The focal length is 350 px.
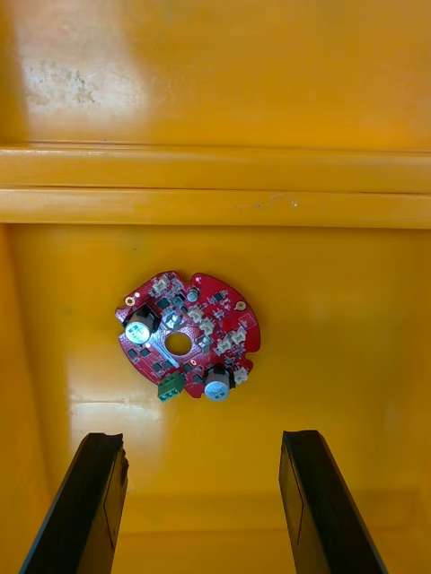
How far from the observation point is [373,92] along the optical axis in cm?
19.6

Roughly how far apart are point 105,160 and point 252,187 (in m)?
0.062

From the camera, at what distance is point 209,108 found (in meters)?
0.196

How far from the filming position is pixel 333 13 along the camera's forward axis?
7.21 inches

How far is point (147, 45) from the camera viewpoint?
0.185 m

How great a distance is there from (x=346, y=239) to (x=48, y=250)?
185mm

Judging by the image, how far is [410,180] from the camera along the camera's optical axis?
14.9cm

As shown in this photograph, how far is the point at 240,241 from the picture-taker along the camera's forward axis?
0.219m

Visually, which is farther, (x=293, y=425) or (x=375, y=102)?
(x=293, y=425)

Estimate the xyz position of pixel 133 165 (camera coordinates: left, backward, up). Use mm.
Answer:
(30, -144, 46)

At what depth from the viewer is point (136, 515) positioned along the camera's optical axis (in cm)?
28.8

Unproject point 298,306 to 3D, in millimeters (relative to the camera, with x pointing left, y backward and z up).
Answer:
(-61, -234, -18)

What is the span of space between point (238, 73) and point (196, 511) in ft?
1.052

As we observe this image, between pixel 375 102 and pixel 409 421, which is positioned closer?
pixel 375 102

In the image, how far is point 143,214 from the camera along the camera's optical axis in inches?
5.88

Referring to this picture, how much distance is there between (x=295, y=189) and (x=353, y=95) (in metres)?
0.092

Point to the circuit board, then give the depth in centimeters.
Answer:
(187, 334), 22.6 centimeters

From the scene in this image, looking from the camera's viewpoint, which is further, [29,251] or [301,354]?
[301,354]
